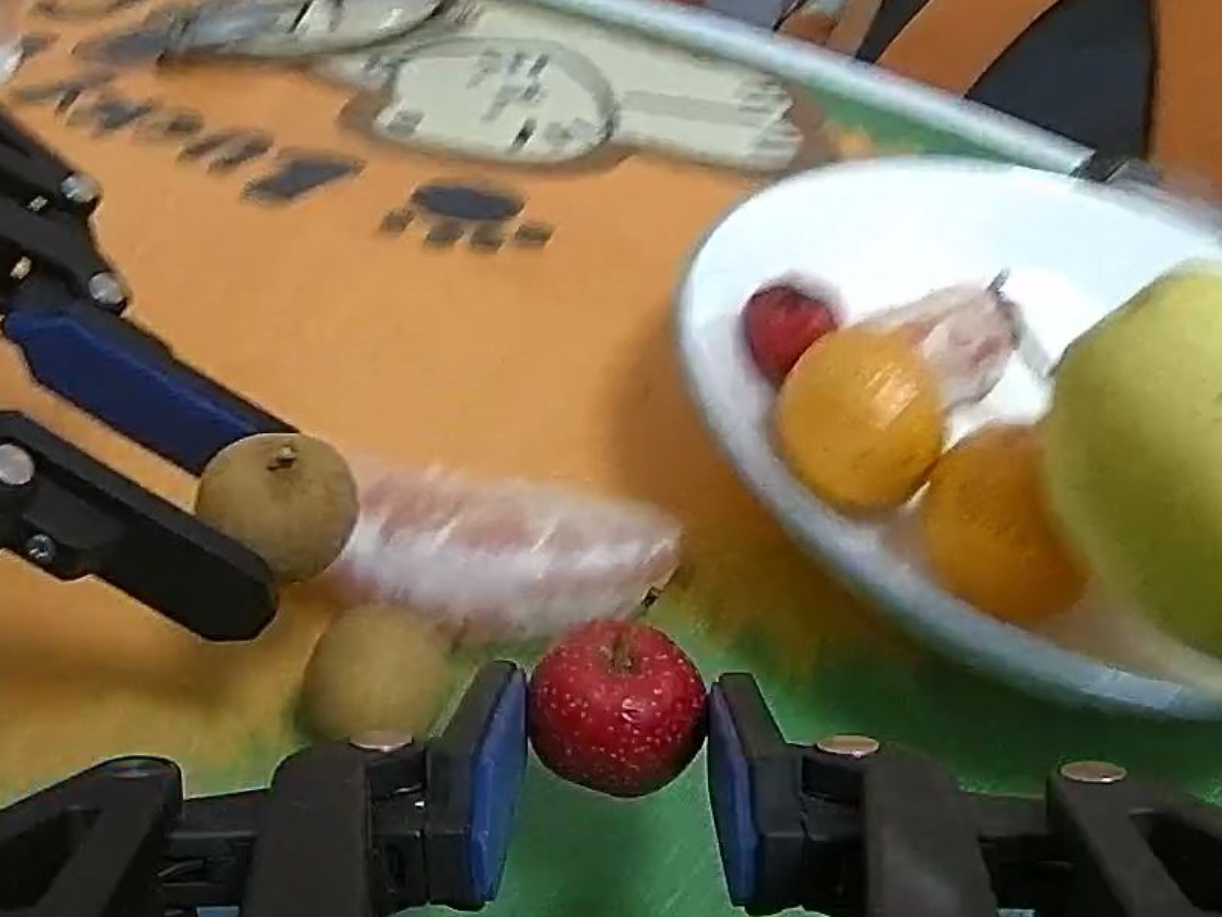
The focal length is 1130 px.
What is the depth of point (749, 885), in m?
0.103
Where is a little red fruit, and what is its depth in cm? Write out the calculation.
Location: (614, 707)
Edge pixels: (617, 620), (617, 798)
Size in pixels = 798 - 620 = 178 px
Physical size ≈ 2.4 cm
Distance = focal length * physical size / size in pixels = 1130 * 2.4 / 178 = 15.2 cm
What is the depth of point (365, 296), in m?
0.307
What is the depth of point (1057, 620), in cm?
21.3
